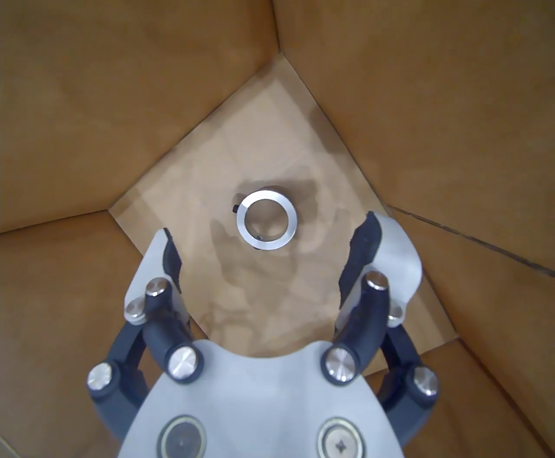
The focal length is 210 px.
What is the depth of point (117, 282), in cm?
17.4
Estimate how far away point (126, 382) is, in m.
0.07
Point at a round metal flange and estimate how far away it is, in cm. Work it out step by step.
Position in the image: (265, 194)
Endpoints: (253, 192), (280, 247)
Span in pixels = √((280 − 253)² + (247 − 192)²) = 61 px
Actual span ≈ 4.8 cm
Depth = focal length × actual span ÷ span in pixels = 210 × 4.8 ÷ 61 = 16.5 cm
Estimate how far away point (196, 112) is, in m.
0.15
